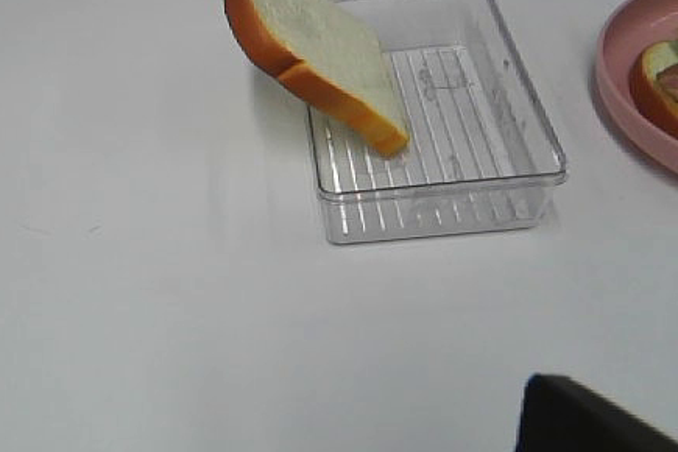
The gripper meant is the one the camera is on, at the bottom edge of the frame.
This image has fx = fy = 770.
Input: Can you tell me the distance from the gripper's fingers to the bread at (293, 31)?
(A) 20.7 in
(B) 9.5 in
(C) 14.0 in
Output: (C)
